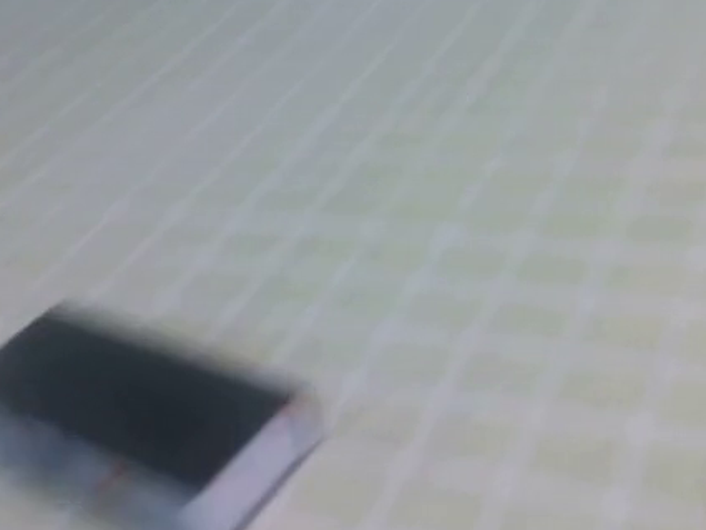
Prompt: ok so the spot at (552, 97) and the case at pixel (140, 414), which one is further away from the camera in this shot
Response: the spot at (552, 97)

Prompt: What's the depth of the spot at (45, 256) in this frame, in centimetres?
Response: around 68.9 cm

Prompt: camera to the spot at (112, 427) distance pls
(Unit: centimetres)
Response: around 46.4 cm

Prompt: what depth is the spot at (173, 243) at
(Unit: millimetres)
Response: around 661 mm

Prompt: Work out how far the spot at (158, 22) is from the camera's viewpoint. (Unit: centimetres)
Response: around 95.8 cm

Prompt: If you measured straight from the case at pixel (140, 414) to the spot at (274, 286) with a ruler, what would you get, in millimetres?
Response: around 150 mm

